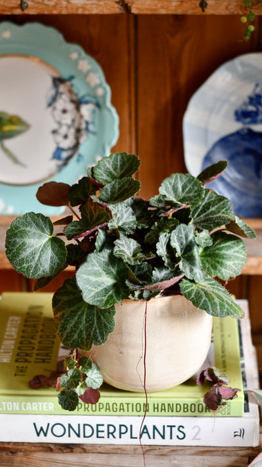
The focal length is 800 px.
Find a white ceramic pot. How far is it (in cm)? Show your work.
Pixel: (162, 344)
Endpoints: (99, 367), (211, 319)
Apparent size = √((211 - 99)² + (367 - 319)²) = 122 px
True size ≈ 11.6 cm
Distance from the camera = focal length · true size / apparent size = 800 · 11.6 / 122 = 76.1 cm
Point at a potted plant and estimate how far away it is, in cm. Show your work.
Pixel: (131, 273)
Endpoints: (94, 397), (137, 159)
Apparent size = √((137 - 94)² + (397 - 159)²) = 242 px
True size ≈ 22.4 cm
Distance from the camera = focal length · true size / apparent size = 800 · 22.4 / 242 = 74.0 cm
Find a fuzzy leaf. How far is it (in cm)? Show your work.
Pixel: (80, 318)
Endpoints: (56, 291), (102, 343)
Apparent size = √((102 - 56)² + (343 - 291)²) = 69 px
True size ≈ 6.2 cm
Distance from the camera = focal length · true size / apparent size = 800 · 6.2 / 69 = 71.9 cm
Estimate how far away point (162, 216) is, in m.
0.755
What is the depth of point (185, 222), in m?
0.758
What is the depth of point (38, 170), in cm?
110.8
